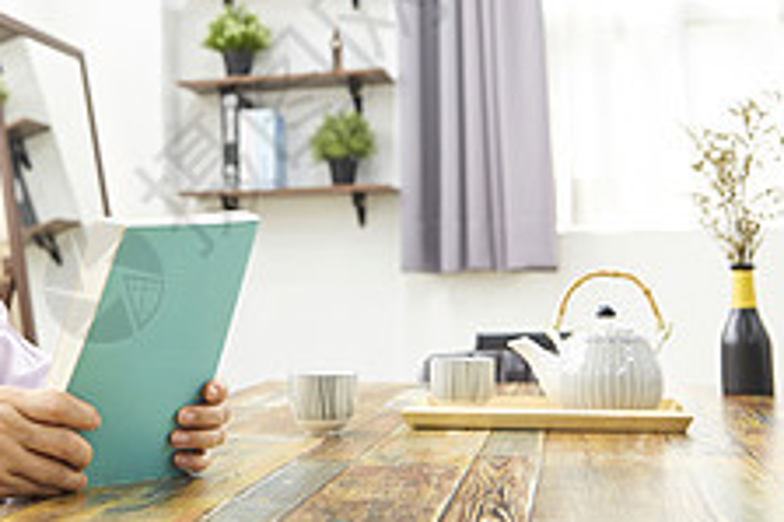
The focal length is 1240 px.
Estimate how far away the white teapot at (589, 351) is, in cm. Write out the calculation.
Endpoints: (511, 342), (665, 342)
Real span ≈ 20.2 cm
Apparent span = 665 - 511 = 154 px
Depth = focal length * real span / apparent span = 1240 * 20.2 / 154 = 162.6 cm
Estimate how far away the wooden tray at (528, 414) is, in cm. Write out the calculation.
Endpoints: (400, 410), (692, 418)
Real span ≈ 36.7 cm
Apparent span = sqrt((692 - 400)^2 + (418 - 410)^2) = 292 px
Depth = focal length * real span / apparent span = 1240 * 36.7 / 292 = 155.8 cm
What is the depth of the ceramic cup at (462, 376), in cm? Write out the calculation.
Endpoints: (428, 379), (495, 379)
Real span ≈ 9.1 cm
Apparent span = 495 - 428 = 67 px
Depth = focal length * real span / apparent span = 1240 * 9.1 / 67 = 168.4 cm
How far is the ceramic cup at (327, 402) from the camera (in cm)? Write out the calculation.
Endpoints: (290, 402), (356, 402)
Real span ≈ 8.1 cm
Apparent span = 356 - 290 = 66 px
Depth = focal length * real span / apparent span = 1240 * 8.1 / 66 = 152.2 cm
